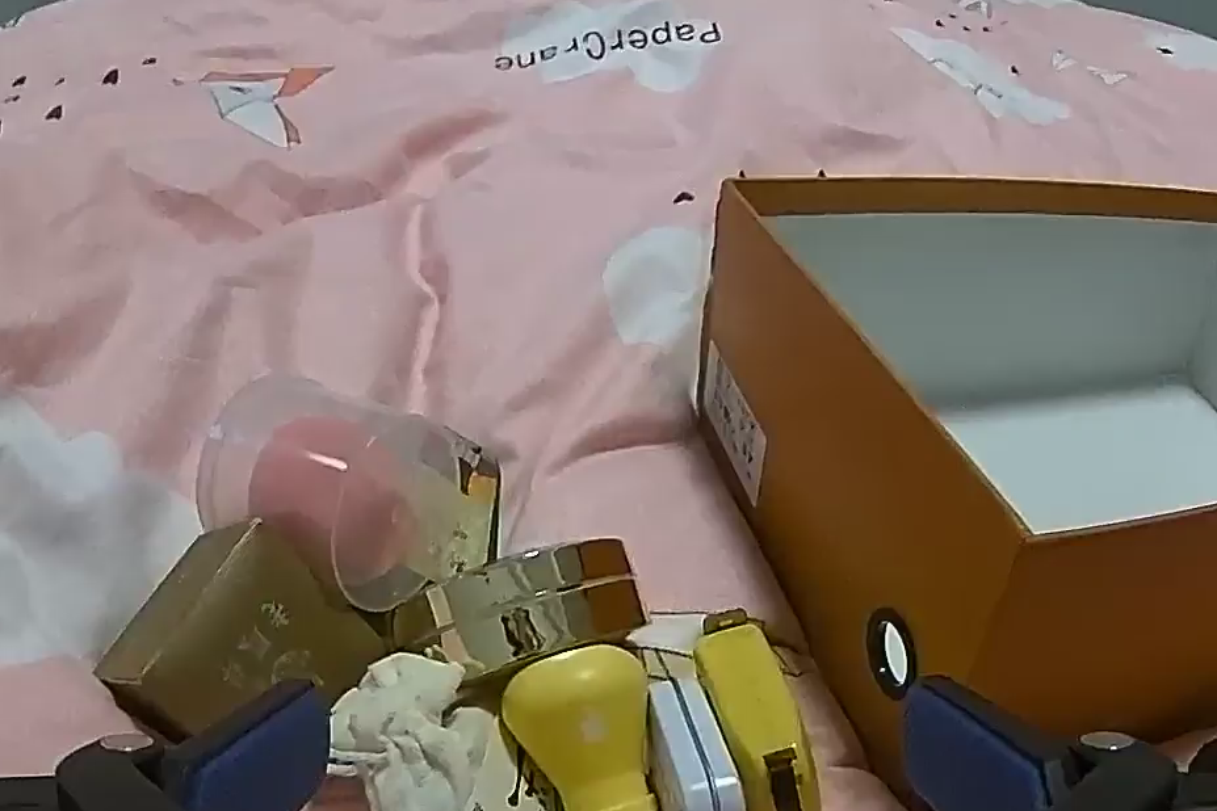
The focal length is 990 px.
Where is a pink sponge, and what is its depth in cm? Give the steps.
Position in the image: (348, 500)
Opposite edges: (272, 436), (399, 553)
Apparent span = √((399 − 272)² + (553 − 436)²) = 173 px
Physical span ≈ 5.2 cm
Distance from the camera = focal length × physical span / apparent span = 990 × 5.2 / 173 = 29.8 cm
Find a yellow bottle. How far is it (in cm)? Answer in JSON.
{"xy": [597, 763], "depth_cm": 24.1}
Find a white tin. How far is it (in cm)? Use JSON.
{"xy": [696, 795], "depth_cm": 22.2}
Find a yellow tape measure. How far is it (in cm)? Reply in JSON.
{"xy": [762, 723], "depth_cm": 23.8}
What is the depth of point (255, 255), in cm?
37.8
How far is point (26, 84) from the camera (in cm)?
53.4
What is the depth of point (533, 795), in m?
0.25
